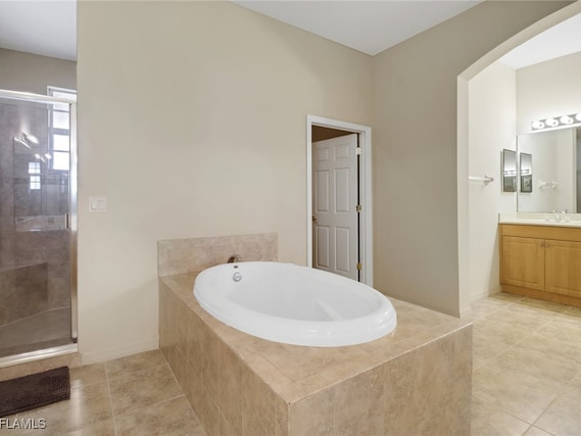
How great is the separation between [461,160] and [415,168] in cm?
45

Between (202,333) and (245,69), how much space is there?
7.15 ft

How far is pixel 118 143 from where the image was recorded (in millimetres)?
2170

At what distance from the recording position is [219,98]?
2.53m

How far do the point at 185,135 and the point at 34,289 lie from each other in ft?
5.26

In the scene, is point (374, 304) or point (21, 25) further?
point (21, 25)

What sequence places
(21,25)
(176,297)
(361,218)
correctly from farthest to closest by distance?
(361,218) → (21,25) → (176,297)

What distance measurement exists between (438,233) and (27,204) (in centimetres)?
337

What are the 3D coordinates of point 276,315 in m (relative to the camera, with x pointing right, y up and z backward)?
(-0.10, -0.68, -2.14)

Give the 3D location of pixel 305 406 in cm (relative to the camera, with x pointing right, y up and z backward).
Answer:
(4, -51, -83)

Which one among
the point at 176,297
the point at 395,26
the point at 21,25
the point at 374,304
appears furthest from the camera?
the point at 395,26

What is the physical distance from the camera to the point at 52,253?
2.27 meters

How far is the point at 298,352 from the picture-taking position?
1088mm

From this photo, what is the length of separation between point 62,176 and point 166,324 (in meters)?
1.24

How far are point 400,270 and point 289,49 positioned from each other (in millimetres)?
2495

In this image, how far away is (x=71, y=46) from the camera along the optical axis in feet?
6.81

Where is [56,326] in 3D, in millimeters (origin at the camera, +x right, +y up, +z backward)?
(-1655, -768, -2236)

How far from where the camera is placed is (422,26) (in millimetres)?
2864

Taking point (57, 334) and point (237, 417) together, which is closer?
point (237, 417)

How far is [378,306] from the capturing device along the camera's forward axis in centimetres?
139

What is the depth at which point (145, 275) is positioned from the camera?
2.29 meters

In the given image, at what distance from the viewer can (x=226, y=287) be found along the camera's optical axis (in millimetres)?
2075

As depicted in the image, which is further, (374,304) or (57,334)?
(57,334)
